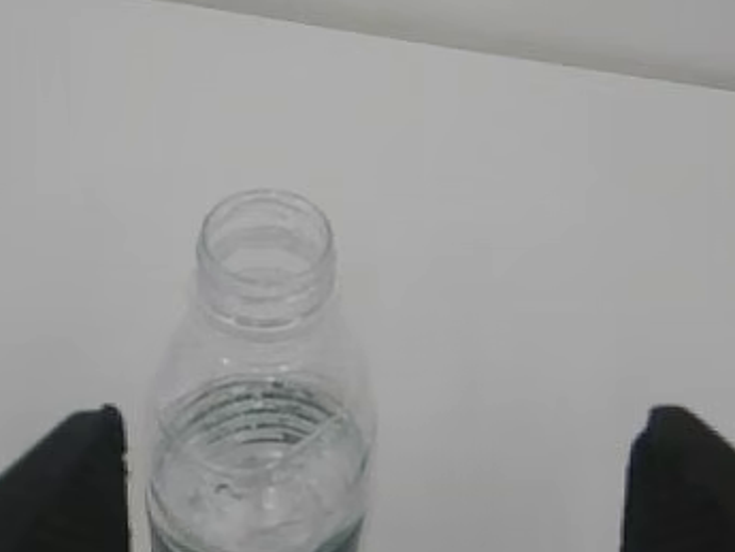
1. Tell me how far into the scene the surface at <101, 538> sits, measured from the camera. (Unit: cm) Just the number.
10.8
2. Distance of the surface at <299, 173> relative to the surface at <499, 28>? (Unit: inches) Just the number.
6.2
